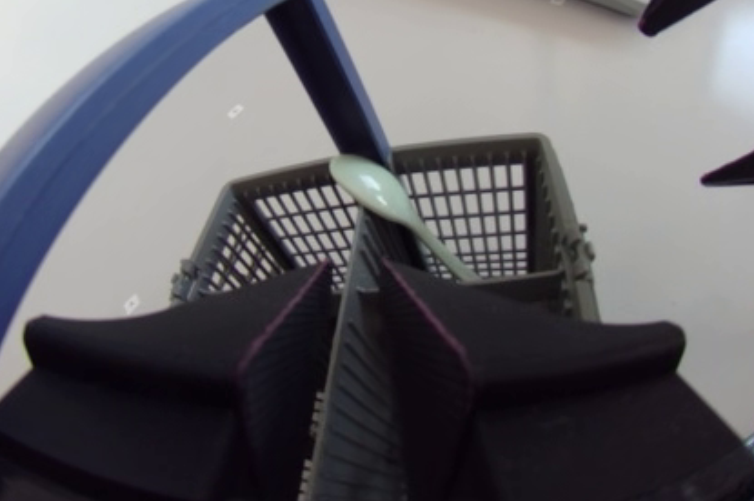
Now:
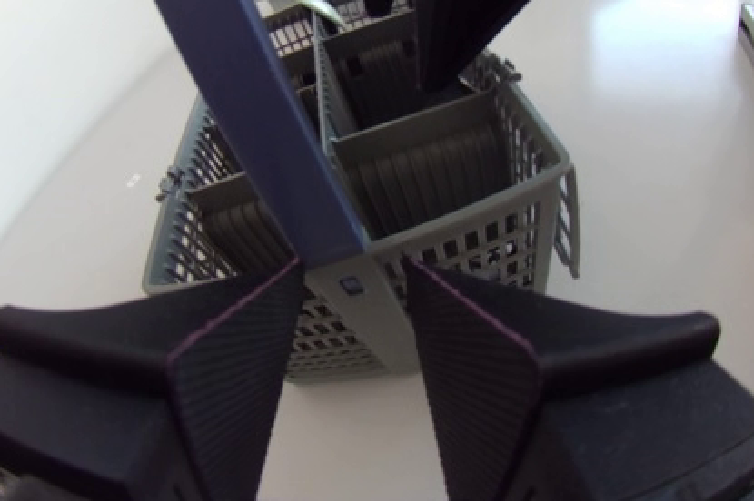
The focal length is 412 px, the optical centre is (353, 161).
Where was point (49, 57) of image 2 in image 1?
out of view
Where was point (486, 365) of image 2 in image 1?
on the gripper
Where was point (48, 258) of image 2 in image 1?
[134, 172]
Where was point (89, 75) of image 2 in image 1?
out of view
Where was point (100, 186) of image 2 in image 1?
[201, 106]
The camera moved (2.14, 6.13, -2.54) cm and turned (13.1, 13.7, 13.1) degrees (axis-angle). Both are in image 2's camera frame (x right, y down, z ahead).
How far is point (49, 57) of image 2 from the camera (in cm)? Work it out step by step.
In image 1: out of view, so can't triangulate
Estimated depth ≈ 53.0 cm
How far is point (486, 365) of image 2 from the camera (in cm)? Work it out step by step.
In image 1: it moves with the camera, so can't triangulate
Estimated depth ≈ 5.6 cm
